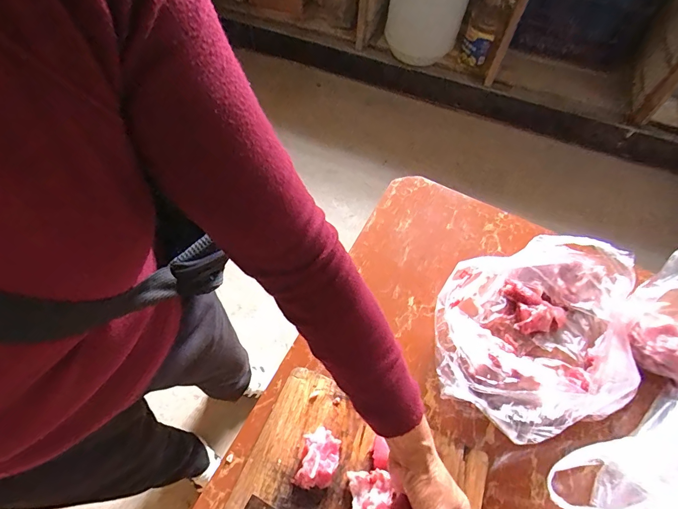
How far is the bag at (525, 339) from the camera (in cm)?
51.6
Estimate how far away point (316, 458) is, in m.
0.430
